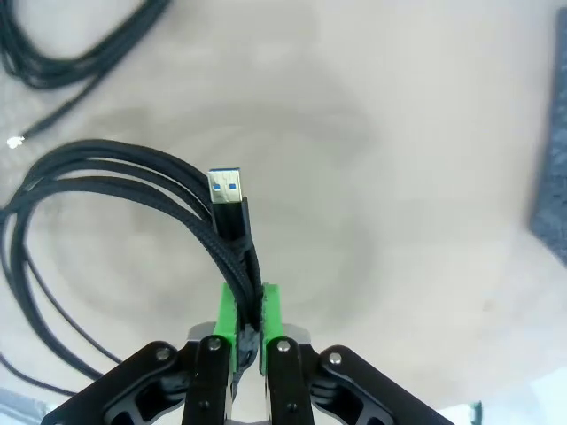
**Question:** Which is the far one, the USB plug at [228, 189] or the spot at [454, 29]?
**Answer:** The spot at [454, 29]

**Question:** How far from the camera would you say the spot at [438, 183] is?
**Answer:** 20.1 centimeters

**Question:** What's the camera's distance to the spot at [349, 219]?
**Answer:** 21.0 centimeters

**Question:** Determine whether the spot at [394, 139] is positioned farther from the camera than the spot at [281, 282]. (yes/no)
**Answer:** No

